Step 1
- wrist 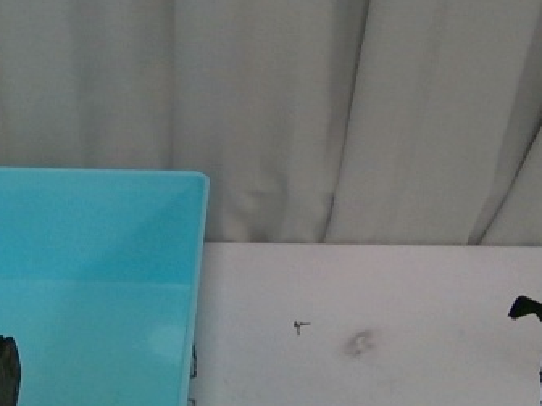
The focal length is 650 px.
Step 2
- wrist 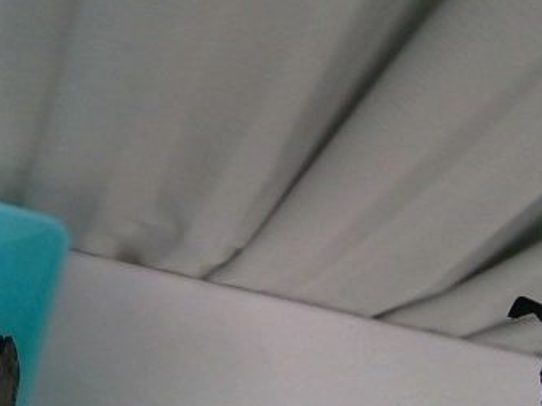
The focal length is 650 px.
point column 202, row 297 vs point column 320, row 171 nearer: point column 320, row 171
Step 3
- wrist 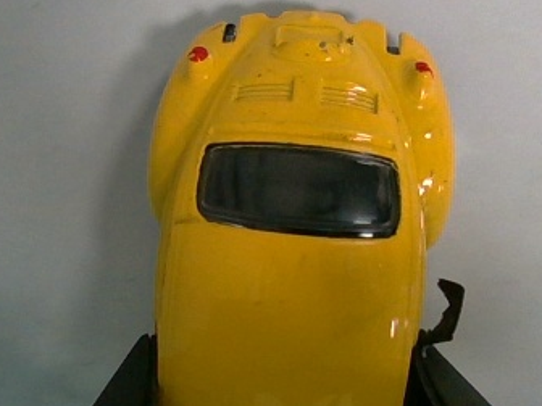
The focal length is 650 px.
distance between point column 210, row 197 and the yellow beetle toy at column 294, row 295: 0.016 meters
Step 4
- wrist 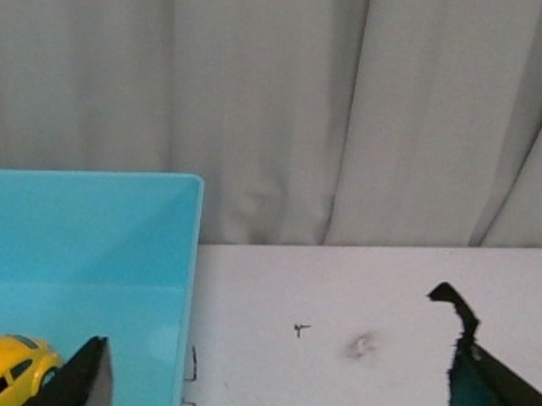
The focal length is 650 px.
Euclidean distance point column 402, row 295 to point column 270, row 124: 0.175 meters
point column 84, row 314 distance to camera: 0.476 meters
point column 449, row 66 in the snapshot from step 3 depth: 0.108 meters
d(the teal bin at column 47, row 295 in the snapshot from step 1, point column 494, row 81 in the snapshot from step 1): 0.376 meters
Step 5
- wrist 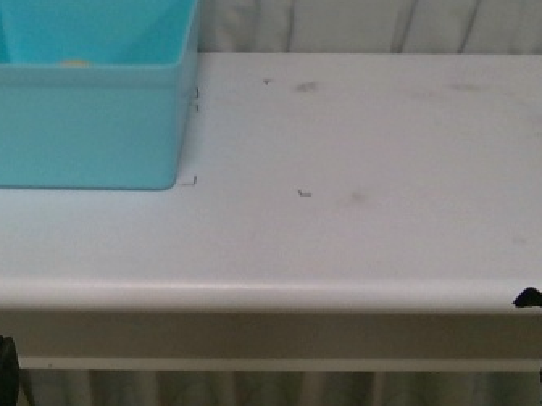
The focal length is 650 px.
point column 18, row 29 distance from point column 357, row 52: 0.384 meters
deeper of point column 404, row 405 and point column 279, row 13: point column 404, row 405
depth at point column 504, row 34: 0.745 meters
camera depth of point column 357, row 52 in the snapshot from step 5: 0.754 meters
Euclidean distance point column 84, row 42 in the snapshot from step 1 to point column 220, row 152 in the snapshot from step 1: 0.134 meters
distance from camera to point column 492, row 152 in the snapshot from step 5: 0.594 meters
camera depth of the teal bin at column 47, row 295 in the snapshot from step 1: 0.492 meters
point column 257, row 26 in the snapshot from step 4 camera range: 0.449 meters
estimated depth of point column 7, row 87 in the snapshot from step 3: 0.114 meters
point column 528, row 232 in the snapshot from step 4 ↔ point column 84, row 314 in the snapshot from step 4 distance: 0.393 meters
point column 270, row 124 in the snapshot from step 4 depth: 0.499 meters
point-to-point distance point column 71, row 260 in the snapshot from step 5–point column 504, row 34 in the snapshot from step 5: 0.555 meters
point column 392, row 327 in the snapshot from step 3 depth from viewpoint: 0.081 meters
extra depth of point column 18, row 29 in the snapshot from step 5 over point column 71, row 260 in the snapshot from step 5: 0.267 meters
